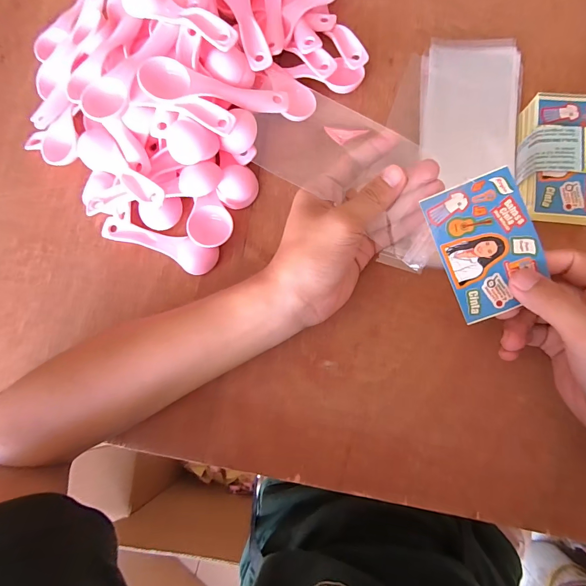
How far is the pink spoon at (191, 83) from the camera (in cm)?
27.3
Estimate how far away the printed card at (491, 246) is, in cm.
22.4
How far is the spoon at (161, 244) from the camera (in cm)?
29.9
